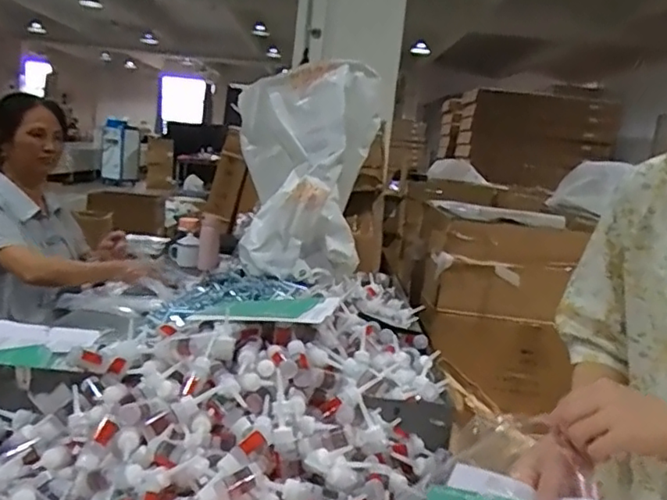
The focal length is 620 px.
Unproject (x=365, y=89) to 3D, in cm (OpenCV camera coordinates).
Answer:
(9.1, -45.2, 173.8)

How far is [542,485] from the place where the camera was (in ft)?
2.002

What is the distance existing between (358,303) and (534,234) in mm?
592

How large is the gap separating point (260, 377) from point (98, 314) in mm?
852

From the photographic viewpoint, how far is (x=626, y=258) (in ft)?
2.401

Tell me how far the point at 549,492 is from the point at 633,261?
0.956 ft

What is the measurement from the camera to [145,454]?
0.727 meters

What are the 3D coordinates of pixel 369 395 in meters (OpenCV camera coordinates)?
(0.051, 0.210, 0.890)

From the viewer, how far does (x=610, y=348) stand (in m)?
0.786

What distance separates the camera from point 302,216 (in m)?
1.693

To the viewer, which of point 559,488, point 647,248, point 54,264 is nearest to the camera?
point 559,488

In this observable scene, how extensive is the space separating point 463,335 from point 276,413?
40.38 inches

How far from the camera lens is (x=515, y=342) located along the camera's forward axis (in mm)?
1681

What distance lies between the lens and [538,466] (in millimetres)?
630

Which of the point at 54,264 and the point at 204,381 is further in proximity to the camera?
the point at 54,264

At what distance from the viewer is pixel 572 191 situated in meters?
2.781

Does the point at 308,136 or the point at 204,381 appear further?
the point at 308,136

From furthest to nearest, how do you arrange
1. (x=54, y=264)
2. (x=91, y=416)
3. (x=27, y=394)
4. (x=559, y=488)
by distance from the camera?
(x=54, y=264)
(x=27, y=394)
(x=91, y=416)
(x=559, y=488)

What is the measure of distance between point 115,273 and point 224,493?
1077 mm

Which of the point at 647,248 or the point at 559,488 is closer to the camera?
the point at 559,488

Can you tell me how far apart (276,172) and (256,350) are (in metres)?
1.020

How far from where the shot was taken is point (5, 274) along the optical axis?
1.588 m

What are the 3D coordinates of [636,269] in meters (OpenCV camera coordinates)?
(0.357, 0.023, 0.727)
